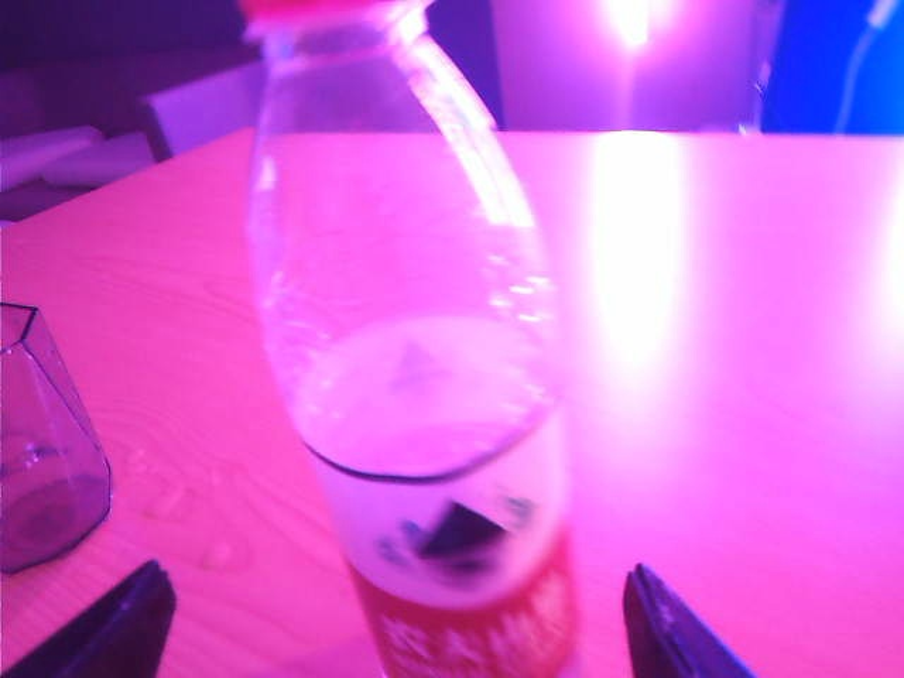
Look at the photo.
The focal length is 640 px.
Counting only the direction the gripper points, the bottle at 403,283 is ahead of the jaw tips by 4.8 cm.
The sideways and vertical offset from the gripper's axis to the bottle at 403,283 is 0.3 cm left and 2.6 cm up.
